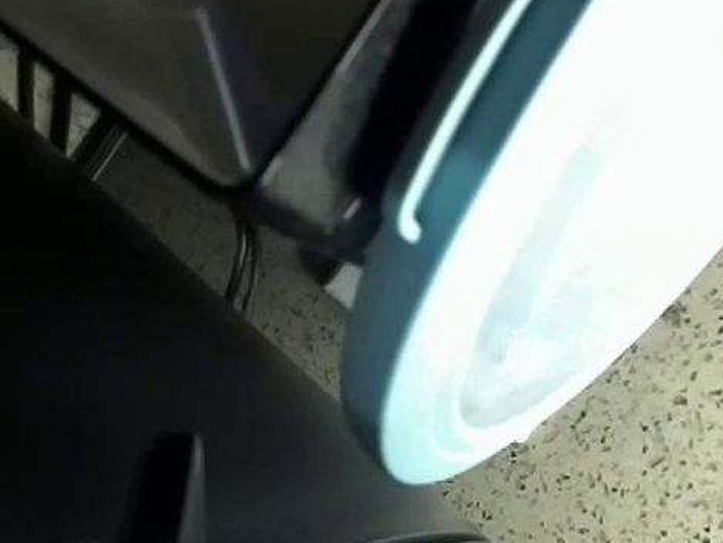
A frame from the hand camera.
**How far off is the point at (213, 394) from whoever took this picture?
[A] 293 mm [B] 187 mm**
[A]

**Estimate how far from the lens the point at (628, 463) is.
[A] 288 mm [B] 458 mm**
[B]

**the depth at the point at (187, 526)?
[A] 131 mm [B] 192 mm**
[A]

**What's the z-distance of the point at (523, 412) from the camera?
[A] 274 mm [B] 544 mm [C] 2143 mm [D] 1080 mm**
[A]

**What's the range from the camera to the point at (666, 434)?
[A] 983 mm [B] 455 mm**
[B]

**Depth to the point at (554, 65), please.
[A] 85 mm [B] 152 mm**
[B]

**I want to know how far the point at (666, 434) is from the point at (460, 424).
[A] 344 mm [B] 175 mm [C] 245 mm [D] 125 mm**
[C]

